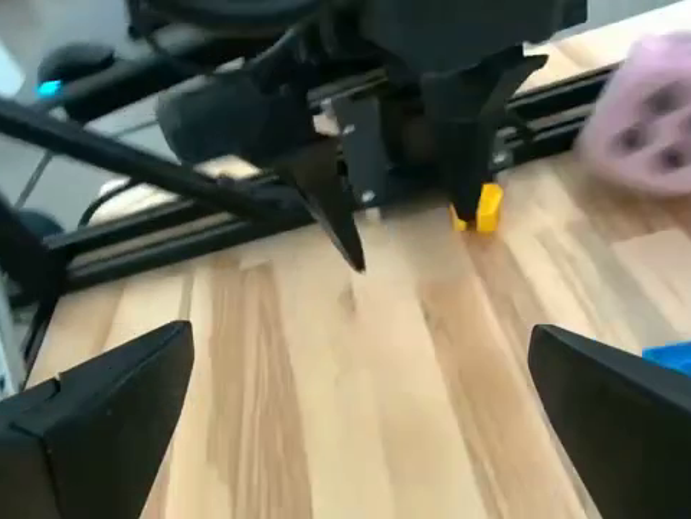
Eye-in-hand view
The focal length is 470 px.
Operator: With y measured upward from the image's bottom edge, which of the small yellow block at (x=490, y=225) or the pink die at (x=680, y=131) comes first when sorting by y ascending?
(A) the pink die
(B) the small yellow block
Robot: B
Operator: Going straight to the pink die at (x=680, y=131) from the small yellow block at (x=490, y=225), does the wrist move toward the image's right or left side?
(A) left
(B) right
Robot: B
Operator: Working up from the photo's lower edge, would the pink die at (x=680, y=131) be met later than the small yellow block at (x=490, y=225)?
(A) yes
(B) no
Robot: A
